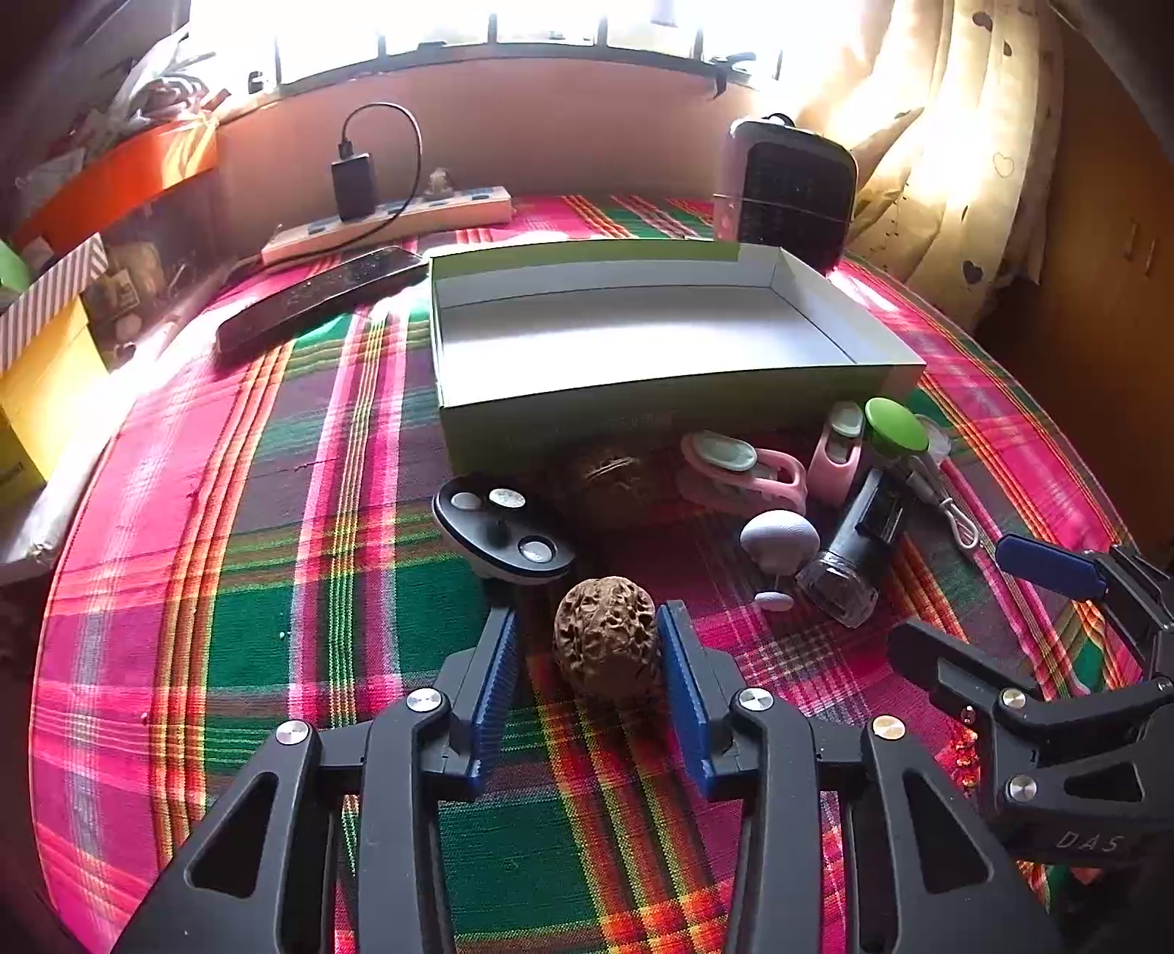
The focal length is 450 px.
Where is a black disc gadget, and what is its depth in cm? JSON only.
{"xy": [511, 534], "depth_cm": 12.4}
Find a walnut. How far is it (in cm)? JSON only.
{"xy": [605, 624], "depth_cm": 10.2}
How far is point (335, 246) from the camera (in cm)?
32.8
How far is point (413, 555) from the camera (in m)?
0.139
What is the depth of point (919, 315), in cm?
32.6
